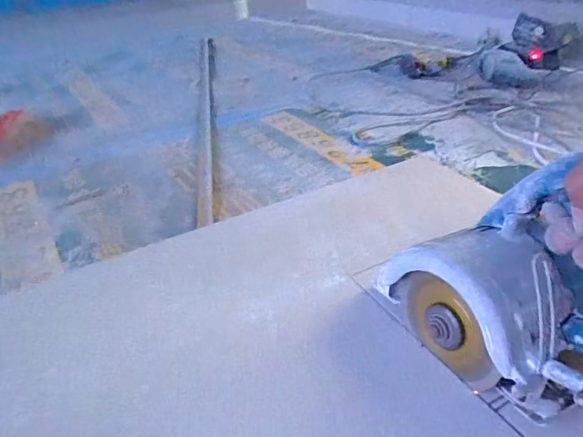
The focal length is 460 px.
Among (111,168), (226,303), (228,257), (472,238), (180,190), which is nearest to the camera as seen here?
(472,238)

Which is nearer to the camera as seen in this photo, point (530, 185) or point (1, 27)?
point (530, 185)

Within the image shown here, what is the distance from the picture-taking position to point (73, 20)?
1466mm

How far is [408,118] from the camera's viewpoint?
900mm

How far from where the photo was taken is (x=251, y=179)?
0.724m

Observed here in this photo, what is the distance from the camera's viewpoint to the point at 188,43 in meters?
1.475

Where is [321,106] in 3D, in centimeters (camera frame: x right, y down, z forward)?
(6.4, -23.6, 97.4)

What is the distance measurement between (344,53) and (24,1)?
3.033 feet

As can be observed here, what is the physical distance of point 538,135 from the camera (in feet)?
2.625

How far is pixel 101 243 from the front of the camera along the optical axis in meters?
0.587

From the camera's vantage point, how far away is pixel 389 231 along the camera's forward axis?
514 millimetres

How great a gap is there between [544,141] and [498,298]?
23.84 inches

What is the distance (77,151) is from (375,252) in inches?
23.34

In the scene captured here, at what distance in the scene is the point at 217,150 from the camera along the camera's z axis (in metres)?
0.802

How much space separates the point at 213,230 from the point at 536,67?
90.3 centimetres

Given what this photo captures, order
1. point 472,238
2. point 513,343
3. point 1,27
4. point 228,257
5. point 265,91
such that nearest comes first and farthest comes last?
1. point 513,343
2. point 472,238
3. point 228,257
4. point 265,91
5. point 1,27

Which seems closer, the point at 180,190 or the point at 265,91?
the point at 180,190

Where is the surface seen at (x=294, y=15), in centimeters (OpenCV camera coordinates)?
(1.3, -76.5, 174.4)

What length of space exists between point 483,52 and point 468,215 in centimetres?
76.5

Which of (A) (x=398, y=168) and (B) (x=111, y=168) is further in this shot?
(B) (x=111, y=168)

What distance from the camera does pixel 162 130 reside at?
2.948 ft

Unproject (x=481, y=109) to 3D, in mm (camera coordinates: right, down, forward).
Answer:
(376, -215, 912)

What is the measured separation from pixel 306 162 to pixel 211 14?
1.238 meters
